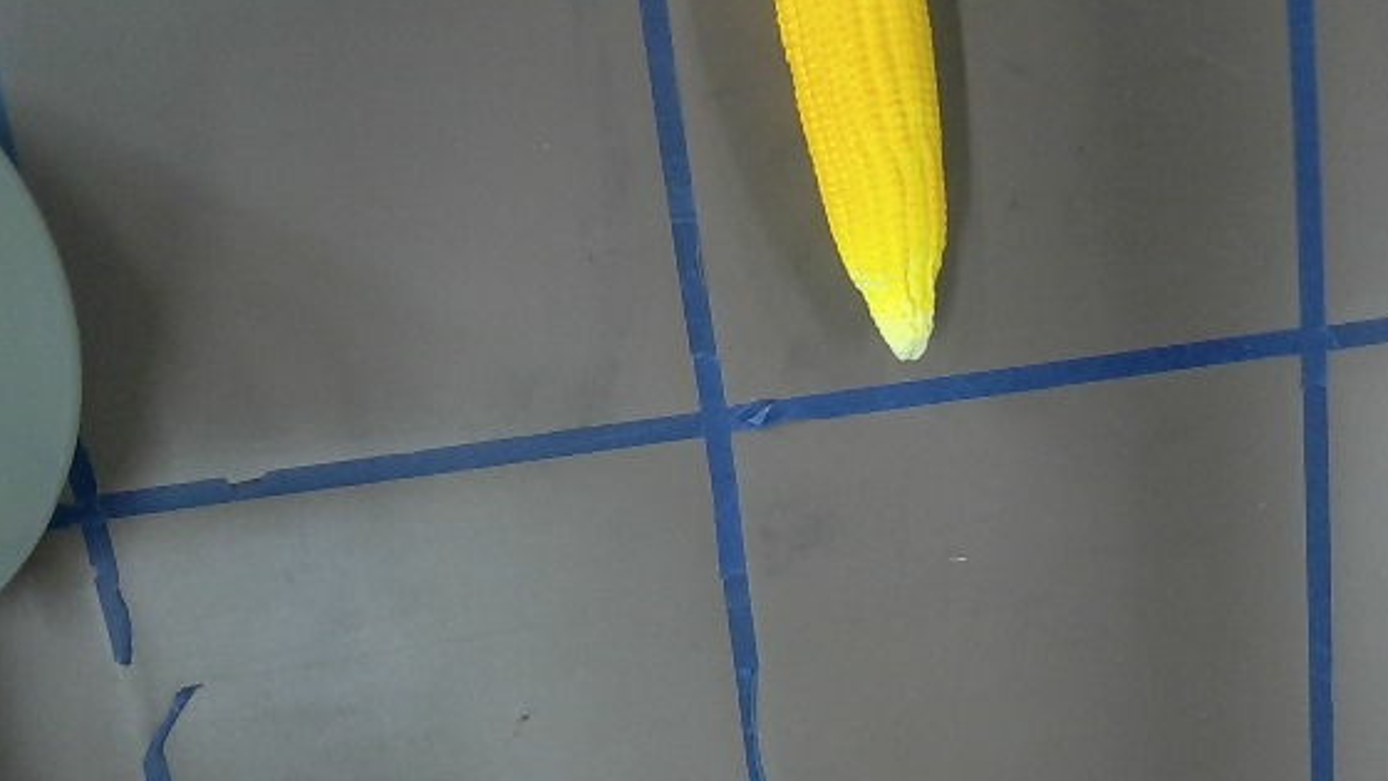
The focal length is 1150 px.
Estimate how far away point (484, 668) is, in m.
0.465
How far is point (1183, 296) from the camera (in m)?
0.445
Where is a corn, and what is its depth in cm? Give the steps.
Location: (853, 3)
Opposite edges: (812, 157), (940, 139)
Apparent size = sqrt((940 - 812)^2 + (157 - 139)^2) = 129 px
Actual size ≈ 4.4 cm
Depth = focal length * actual size / apparent size = 1150 * 4.4 / 129 = 39.2 cm
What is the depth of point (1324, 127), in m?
0.433
